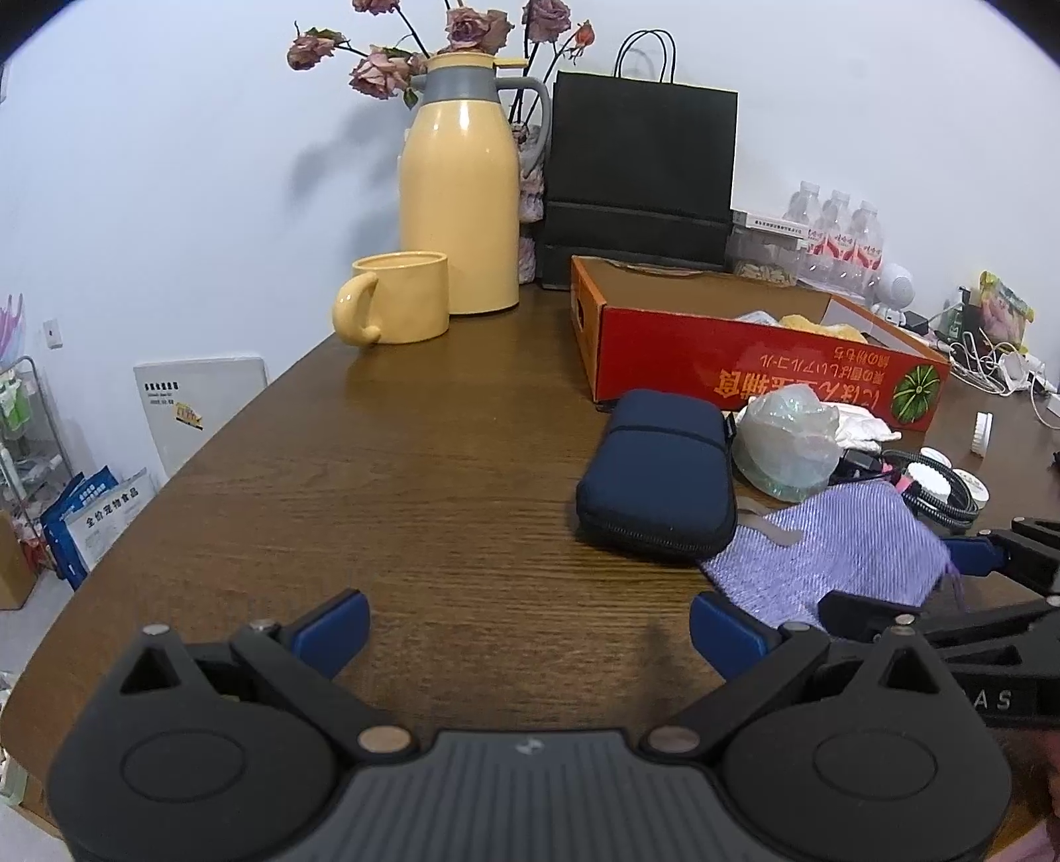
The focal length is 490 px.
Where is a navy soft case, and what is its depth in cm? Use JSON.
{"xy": [656, 492], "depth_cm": 20.8}
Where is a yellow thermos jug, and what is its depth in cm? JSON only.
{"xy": [462, 166], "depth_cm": 43.4}
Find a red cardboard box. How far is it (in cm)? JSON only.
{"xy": [664, 330], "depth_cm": 30.6}
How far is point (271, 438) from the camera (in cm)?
29.7
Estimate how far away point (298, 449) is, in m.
0.287
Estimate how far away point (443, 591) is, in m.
0.198
